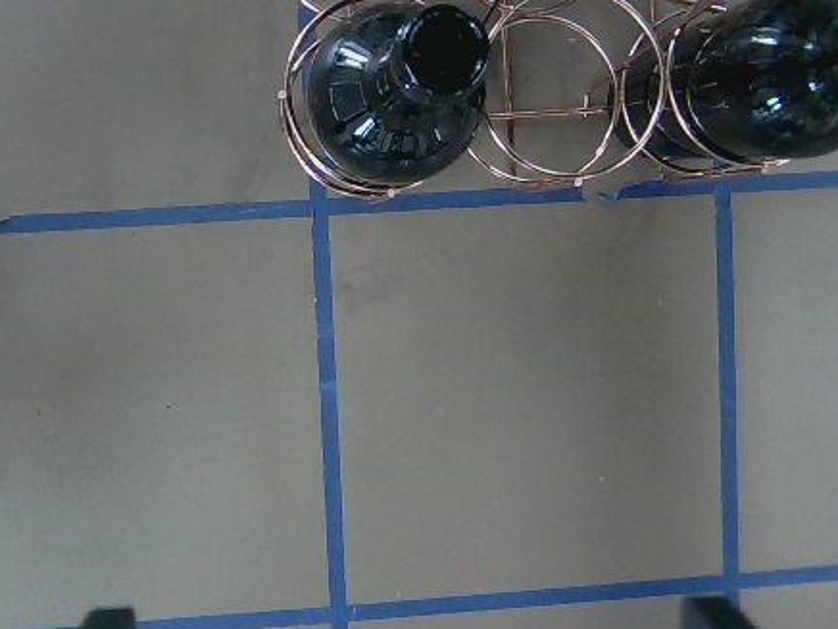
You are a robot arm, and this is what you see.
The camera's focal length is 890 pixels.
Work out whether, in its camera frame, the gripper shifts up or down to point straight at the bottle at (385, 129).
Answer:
Up.
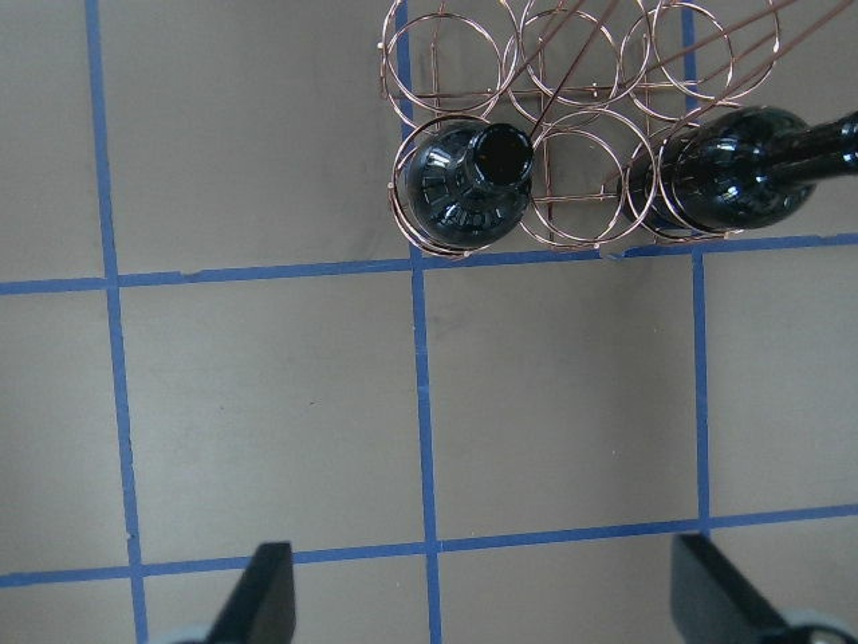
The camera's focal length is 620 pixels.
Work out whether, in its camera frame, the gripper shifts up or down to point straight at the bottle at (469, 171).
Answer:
Up.
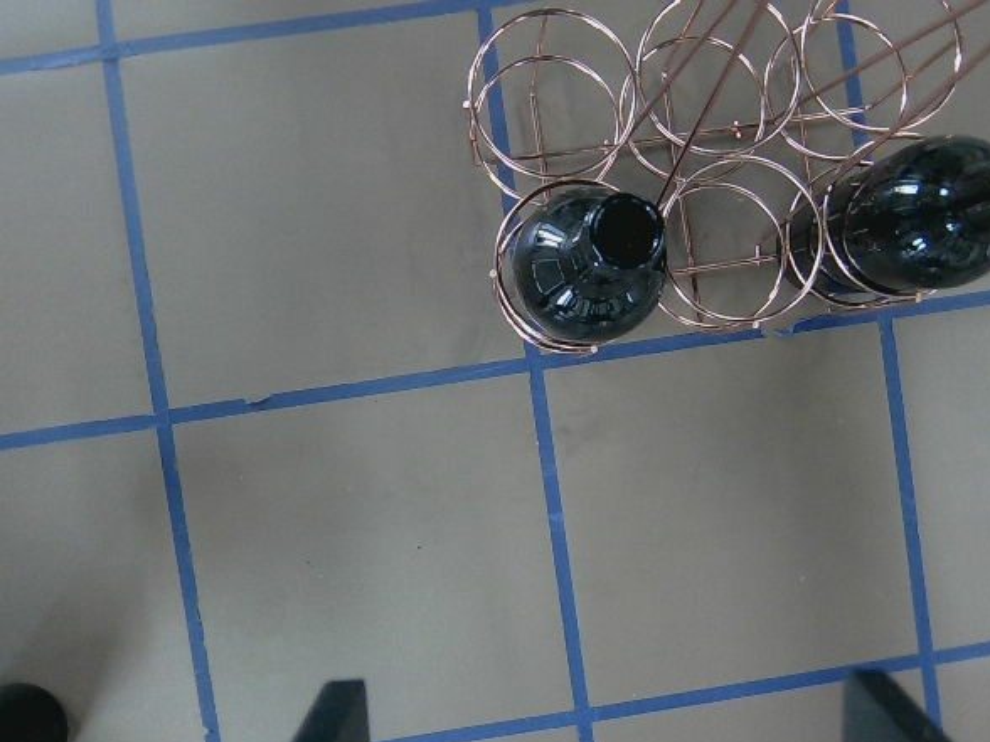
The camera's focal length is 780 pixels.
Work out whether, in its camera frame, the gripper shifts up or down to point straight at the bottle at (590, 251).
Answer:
Up.
